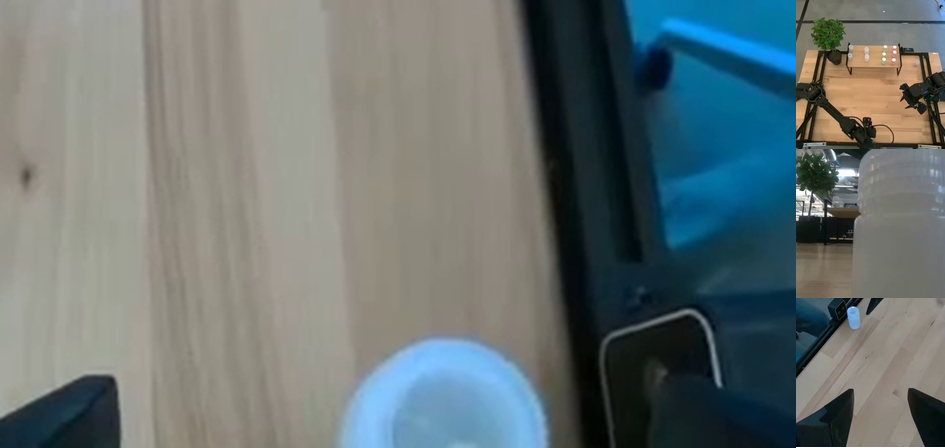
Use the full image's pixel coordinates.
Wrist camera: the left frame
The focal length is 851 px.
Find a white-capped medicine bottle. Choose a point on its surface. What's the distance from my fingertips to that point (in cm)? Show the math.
Where the fingertips would meet: pixel (384, 429), depth ≈ 11.0 cm
White-capped medicine bottle: pixel (444, 438), depth ≈ 13.9 cm
Forward = object depth − fingertip depth = 13.9 − 11.0 = 2.9 cm
Right of the fingertips ≈ 1.2 cm
Down from the fingertips ≈ 0.7 cm
Total distance = √(forward² + right² + down²) = √(2.9² + 1.2² + 0.7²) = 3.2 cm
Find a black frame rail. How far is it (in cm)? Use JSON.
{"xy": [574, 195], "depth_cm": 21.2}
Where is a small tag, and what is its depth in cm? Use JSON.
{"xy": [632, 415], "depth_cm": 17.4}
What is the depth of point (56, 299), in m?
0.205
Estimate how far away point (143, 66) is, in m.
0.221
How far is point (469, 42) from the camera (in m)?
0.226
